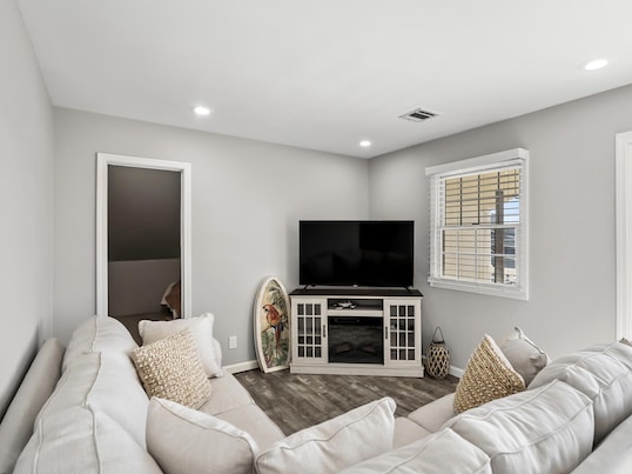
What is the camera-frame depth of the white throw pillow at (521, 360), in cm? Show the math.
Edges: (503, 338), (539, 372)
Physical span parallel to the image plane ≈ 24.0 cm
Span in pixels = sqrt((539 - 503)^2 + (372 - 338)^2) = 50 px
Focal length ≈ 350 px
Depth = focal length * physical span / span in pixels = 350 * 24.0 / 50 = 168.0 cm
